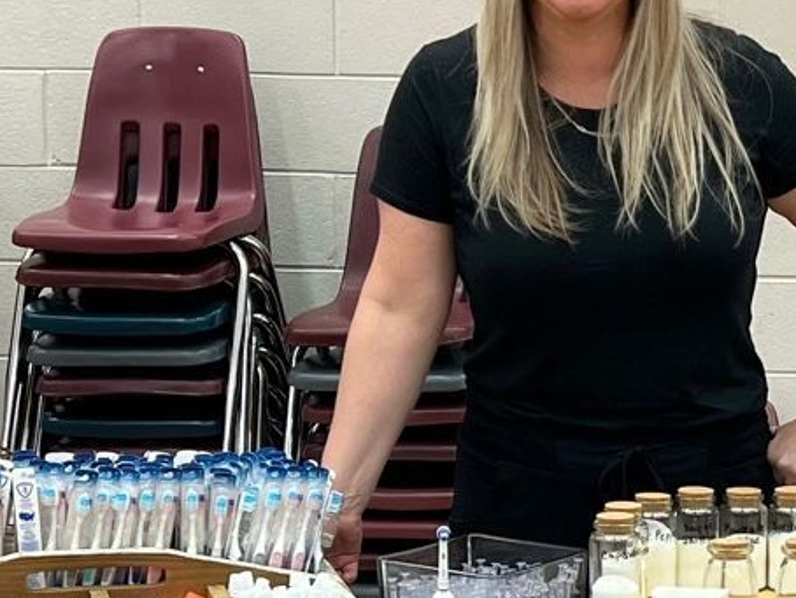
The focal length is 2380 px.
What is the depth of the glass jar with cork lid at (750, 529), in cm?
247.7
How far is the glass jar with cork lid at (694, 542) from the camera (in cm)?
242.4
